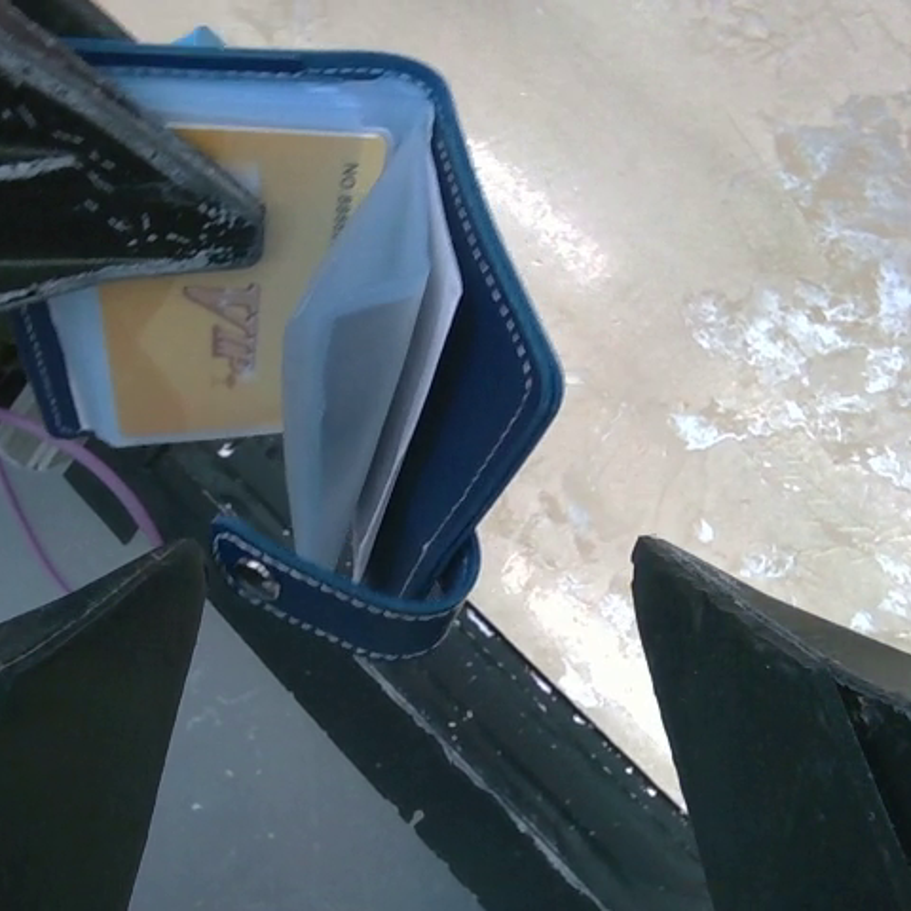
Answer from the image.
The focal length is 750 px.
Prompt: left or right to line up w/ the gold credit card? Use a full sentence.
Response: With respect to the fingers, the gold credit card is located on the left.

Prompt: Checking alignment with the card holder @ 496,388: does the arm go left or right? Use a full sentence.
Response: To reach the card holder @ 496,388, the hand has to go right.

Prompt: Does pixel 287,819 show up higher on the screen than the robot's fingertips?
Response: No.

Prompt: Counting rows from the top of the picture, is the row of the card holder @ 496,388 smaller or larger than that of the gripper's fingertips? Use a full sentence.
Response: The row number is smaller for the card holder @ 496,388.

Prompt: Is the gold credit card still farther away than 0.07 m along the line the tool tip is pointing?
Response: No

